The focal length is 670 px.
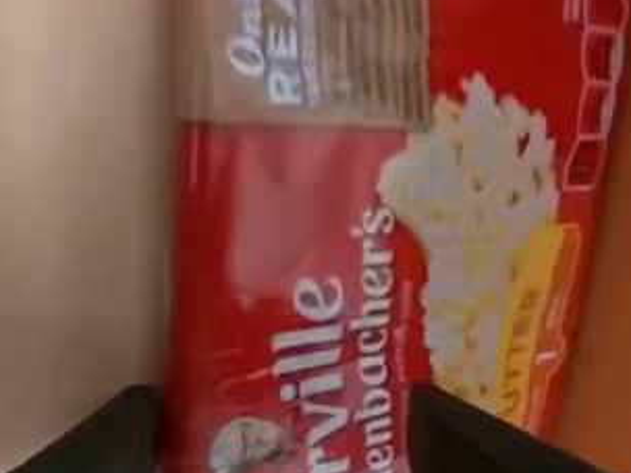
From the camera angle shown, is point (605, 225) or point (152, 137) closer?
point (152, 137)

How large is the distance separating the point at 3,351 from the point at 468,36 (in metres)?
0.089

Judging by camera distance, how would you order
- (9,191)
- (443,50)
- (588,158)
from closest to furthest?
(9,191), (443,50), (588,158)

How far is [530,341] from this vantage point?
14.5 centimetres

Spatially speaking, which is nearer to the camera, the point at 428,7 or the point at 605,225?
the point at 428,7

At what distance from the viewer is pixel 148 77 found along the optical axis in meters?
0.099

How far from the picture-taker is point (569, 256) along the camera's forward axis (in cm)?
14.8

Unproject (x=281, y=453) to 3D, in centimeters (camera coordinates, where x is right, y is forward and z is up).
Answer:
(-0.6, 10.9, -3.6)

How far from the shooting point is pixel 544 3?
126 millimetres

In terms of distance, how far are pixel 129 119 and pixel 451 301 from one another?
6.6 centimetres

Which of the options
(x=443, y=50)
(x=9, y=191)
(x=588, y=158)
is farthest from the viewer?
(x=588, y=158)

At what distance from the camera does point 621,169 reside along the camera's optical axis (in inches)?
5.89

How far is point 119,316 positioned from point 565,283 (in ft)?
0.312

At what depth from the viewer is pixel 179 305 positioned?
0.099 m

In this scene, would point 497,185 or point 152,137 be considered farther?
point 497,185

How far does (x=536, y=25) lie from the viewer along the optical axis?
12.6 centimetres

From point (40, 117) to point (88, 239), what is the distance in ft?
0.063

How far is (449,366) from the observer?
13.1cm

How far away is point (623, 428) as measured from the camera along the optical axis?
0.154m

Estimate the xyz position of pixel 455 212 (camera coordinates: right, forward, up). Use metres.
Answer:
(0.024, 0.122, 0.004)

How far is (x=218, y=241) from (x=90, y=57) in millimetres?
32

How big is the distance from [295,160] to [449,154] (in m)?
0.031

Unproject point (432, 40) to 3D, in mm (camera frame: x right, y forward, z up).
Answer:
(18, 112, 31)
